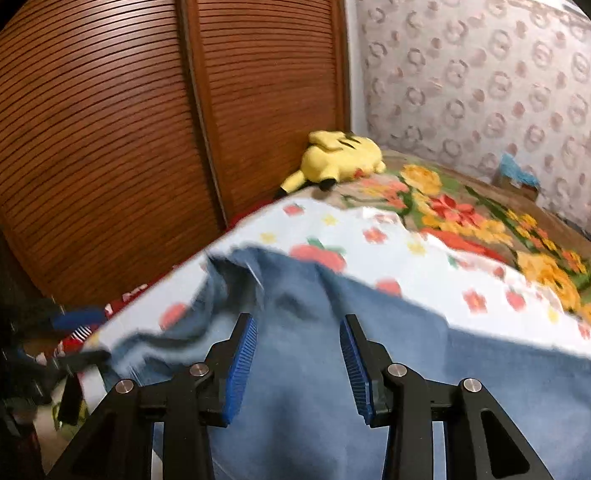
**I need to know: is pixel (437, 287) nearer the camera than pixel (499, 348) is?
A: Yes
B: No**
B: No

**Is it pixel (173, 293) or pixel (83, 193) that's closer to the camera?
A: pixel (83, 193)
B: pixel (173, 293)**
B: pixel (173, 293)

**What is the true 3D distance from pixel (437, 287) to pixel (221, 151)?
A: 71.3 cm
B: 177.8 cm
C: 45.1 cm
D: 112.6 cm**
A: 71.3 cm

